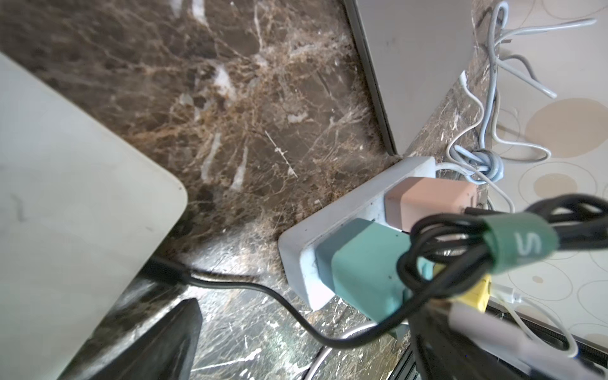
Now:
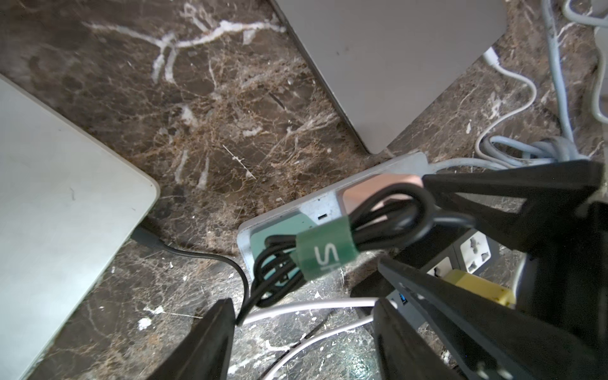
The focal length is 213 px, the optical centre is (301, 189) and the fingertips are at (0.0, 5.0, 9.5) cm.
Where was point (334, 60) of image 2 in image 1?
[384, 50]
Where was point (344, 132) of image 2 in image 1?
[373, 129]
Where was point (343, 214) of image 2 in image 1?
[387, 218]
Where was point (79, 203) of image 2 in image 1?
[41, 224]
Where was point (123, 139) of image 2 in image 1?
[114, 103]
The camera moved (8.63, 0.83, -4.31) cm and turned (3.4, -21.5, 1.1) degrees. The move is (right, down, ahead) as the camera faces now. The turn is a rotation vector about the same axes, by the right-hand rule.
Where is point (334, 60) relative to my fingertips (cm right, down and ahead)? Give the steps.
Match in image 1: (384, 50)
Lens distortion: small
Corrected for the turn = (384, 50) rotated by (-3.4, 21.5, -1.1) degrees = (488, 32)
Parallax in x = 488 - 334 = 154 px
Pixels from centre = 488 - 301 = 187 px
Depth = (focal length · move right - pixels from centre · move ahead) / parallax = (213 · 8.63 - 187 · (-4.31)) / 154 = (1838.19 - (-805.97)) / 154 = 2644.16 / 154 = 17.2 cm
Right of the camera ≈ 2.7 cm
Down from the camera ≈ -9.7 cm
Offset = (right, down, depth) - fingertips = (2.7, -9.7, 17.2) - (0.0, 5.0, 9.5) = (2.7, -14.7, 7.7) cm
Would the fingertips close on that exact spot? no
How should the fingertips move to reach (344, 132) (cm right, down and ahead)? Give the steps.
Match in image 1: (373, 129)
Lens distortion: small
Corrected for the turn = (373, 129) rotated by (-3.4, 21.5, -1.1) degrees = (477, 128)
Parallax in x = 477 - 344 = 133 px
Pixels from centre = 477 - 301 = 176 px
Depth = (focal length · move right - pixels from centre · move ahead) / parallax = (213 · 8.63 - 176 · (-4.31)) / 133 = (1838.19 - (-758.56)) / 133 = 2596.75 / 133 = 19.5 cm
Right of the camera ≈ 3.9 cm
Down from the camera ≈ -4.9 cm
Offset = (right, down, depth) - fingertips = (3.9, -4.9, 19.5) - (0.0, 5.0, 9.5) = (3.9, -9.9, 10.0) cm
Would the fingertips close on that exact spot? no
